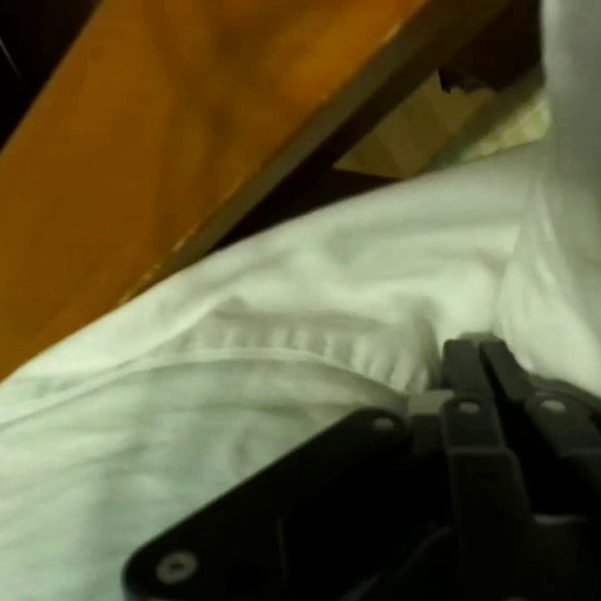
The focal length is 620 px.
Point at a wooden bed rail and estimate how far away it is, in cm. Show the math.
Pixel: (106, 169)
Opposite edges: (50, 79), (189, 262)
Size in the image = √((189 - 50)² + (262 - 79)²) = 230 px
Real size ≈ 6.6 cm
Distance = focal length · real size / size in the image = 620 · 6.6 / 230 = 17.8 cm
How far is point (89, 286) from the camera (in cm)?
17.8
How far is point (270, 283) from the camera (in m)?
0.164
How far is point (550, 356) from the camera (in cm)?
13.9
